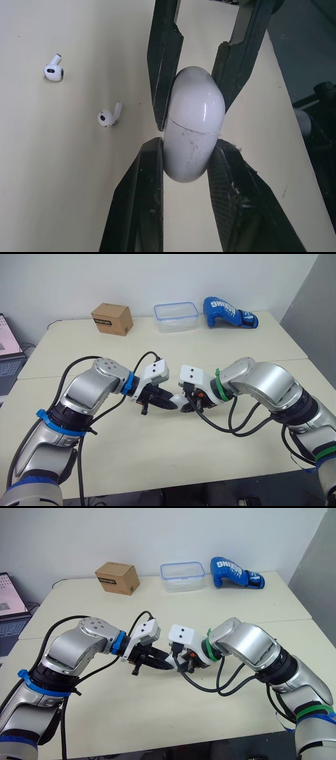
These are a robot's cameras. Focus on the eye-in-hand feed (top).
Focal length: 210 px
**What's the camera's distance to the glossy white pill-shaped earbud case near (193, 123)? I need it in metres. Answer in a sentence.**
Seen from the camera, the glossy white pill-shaped earbud case near (193, 123) lies at a depth of 0.072 metres.

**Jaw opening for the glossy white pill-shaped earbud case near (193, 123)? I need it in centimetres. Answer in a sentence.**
Measured across, the glossy white pill-shaped earbud case near (193, 123) comes to 2.1 centimetres.

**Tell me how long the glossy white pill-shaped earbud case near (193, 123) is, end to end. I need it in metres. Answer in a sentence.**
The actual length of the glossy white pill-shaped earbud case near (193, 123) is close to 0.047 metres.

